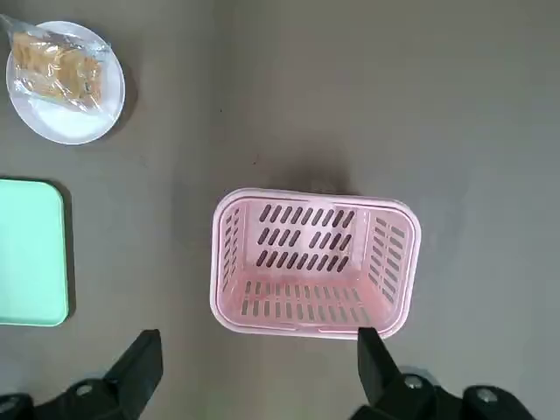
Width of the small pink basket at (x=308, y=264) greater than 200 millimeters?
Yep

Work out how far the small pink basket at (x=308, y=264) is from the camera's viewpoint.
614 millimeters

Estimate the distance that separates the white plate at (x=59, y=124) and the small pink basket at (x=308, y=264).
486 millimeters

